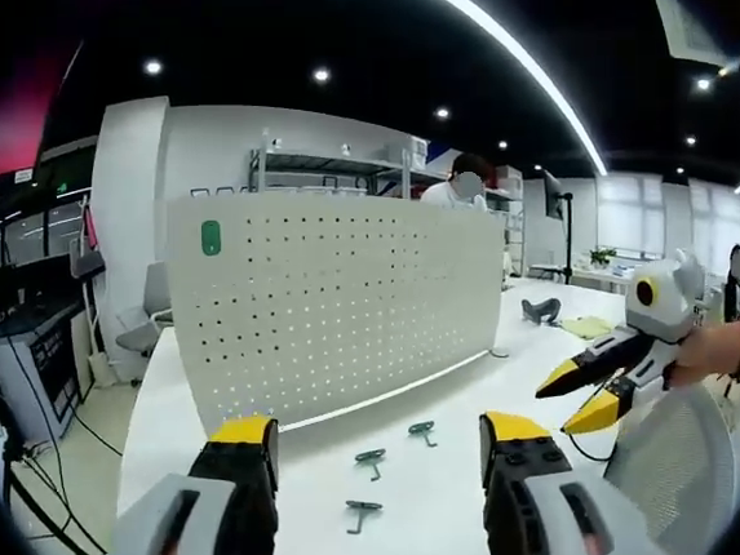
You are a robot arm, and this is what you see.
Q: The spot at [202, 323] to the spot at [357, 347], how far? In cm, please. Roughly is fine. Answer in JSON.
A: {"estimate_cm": 25}
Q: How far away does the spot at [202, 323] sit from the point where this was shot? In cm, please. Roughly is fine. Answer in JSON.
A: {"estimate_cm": 31}
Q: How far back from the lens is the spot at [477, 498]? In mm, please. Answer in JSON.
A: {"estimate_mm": 236}
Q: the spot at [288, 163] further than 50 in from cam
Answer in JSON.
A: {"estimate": true}
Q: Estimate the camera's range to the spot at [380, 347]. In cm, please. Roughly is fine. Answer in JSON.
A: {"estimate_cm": 47}
